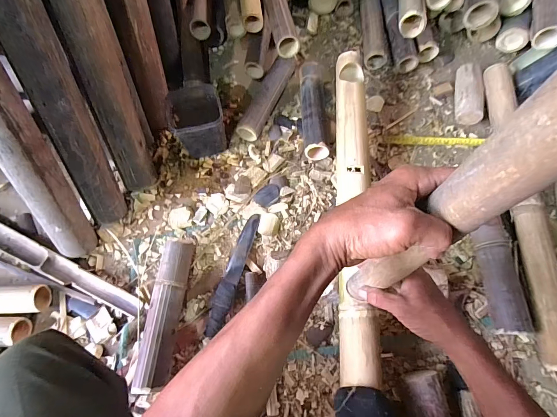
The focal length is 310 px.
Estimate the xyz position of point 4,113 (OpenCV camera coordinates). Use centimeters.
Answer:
(-38.2, -13.3, 43.1)

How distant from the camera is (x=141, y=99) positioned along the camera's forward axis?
690 millimetres

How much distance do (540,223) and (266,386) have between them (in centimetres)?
62.0

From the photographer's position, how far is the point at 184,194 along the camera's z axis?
2.315ft

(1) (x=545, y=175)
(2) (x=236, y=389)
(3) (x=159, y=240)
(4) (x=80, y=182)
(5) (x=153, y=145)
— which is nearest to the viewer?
(1) (x=545, y=175)

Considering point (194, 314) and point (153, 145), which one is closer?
point (194, 314)

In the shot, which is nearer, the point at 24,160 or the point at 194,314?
the point at 24,160

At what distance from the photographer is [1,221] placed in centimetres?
65.4

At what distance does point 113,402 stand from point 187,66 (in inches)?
28.29

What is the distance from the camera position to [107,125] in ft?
1.880

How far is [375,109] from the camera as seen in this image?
777mm

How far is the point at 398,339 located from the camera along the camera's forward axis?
1.870 feet

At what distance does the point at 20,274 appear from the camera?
624mm

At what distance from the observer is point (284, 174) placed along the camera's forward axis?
0.713 metres

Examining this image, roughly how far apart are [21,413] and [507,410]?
1.630ft

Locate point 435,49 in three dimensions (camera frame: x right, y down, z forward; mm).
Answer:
(406, -412, 801)

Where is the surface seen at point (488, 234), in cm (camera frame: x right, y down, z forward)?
(41.4, 5.2, 60.9)

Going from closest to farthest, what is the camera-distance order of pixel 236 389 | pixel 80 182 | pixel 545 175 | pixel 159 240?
pixel 545 175 → pixel 236 389 → pixel 80 182 → pixel 159 240

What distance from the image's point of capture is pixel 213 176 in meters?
0.720

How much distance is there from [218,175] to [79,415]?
0.498 meters

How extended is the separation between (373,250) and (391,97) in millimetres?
671

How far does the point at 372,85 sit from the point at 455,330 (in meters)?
0.643

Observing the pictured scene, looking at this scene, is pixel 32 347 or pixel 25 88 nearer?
pixel 32 347
